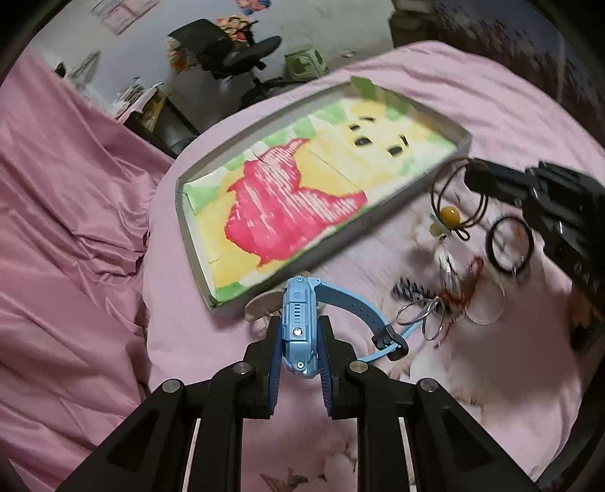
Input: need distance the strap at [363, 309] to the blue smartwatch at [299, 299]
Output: about 4.1 cm
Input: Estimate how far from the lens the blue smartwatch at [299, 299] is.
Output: about 12.1 cm
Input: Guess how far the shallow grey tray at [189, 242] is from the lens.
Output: about 25.2 cm
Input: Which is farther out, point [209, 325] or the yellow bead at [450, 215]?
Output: point [209, 325]
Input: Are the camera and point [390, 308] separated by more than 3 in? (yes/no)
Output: yes
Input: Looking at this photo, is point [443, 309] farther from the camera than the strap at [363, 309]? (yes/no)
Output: yes
